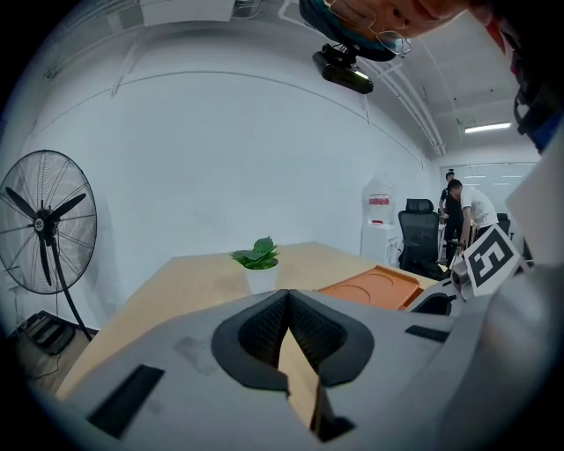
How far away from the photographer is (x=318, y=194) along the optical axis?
3.286ft

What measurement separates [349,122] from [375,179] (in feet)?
2.132

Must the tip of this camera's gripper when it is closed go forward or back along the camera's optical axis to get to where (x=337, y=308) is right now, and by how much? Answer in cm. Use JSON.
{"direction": "back", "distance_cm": 3.9}

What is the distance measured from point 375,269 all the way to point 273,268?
1.013ft

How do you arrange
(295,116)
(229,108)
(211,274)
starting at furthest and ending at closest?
1. (295,116)
2. (229,108)
3. (211,274)

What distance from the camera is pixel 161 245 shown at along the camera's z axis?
0.615m

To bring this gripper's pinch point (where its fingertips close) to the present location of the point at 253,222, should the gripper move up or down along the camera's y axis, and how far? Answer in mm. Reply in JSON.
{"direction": "up", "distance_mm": 71}

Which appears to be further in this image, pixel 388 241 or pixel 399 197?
pixel 399 197

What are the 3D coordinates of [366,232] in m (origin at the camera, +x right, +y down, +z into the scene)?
(0.799, 0.076, 1.190)

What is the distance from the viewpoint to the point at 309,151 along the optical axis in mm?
940

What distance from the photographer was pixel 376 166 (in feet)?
4.266

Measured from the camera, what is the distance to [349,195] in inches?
44.87

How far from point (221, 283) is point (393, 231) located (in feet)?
4.494

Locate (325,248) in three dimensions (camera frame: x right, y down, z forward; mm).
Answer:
(258, 149, 812)

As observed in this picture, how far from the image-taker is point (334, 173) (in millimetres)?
1049

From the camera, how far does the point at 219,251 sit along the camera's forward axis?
761mm

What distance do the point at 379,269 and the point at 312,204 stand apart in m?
0.711

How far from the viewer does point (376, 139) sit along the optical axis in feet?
4.237

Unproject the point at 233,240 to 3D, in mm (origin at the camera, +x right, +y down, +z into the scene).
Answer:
(-313, 92, 792)

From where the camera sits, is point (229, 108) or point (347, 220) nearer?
point (229, 108)

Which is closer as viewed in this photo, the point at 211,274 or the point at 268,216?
the point at 211,274

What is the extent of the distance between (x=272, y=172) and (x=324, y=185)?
1.429ft

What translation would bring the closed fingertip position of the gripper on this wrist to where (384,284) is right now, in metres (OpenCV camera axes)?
(0.240, 0.093, 0.160)

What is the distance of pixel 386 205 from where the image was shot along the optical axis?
3.393 feet

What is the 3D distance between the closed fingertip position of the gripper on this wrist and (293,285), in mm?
337

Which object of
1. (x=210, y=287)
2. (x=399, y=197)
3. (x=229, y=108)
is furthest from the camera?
(x=399, y=197)

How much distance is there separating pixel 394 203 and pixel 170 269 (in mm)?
1702
